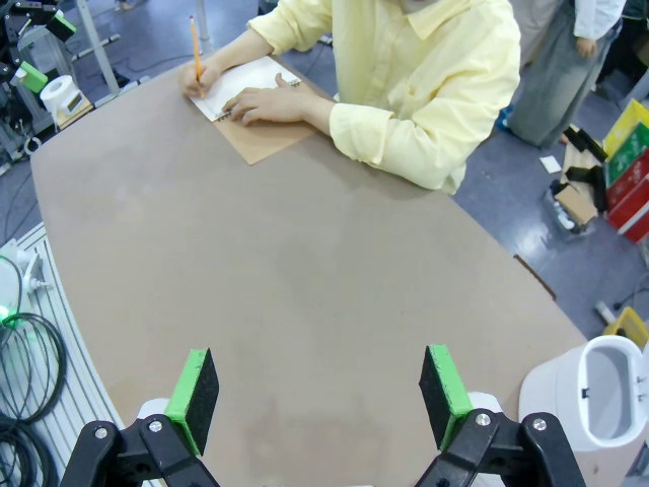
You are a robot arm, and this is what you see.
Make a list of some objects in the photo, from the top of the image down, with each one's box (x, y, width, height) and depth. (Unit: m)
1. white paper sheet: [192, 57, 108, 65], 0.718 m
2. cardboard box: [606, 149, 43, 61], 1.620 m
3. white paper sheet: [539, 156, 23, 17], 1.927 m
4. cardboard box: [607, 175, 42, 66], 1.604 m
5. cardboard box: [556, 186, 41, 40], 1.597 m
6. yellow plastic bin: [603, 307, 46, 42], 1.262 m
7. white plastic container: [519, 336, 130, 115], 0.385 m

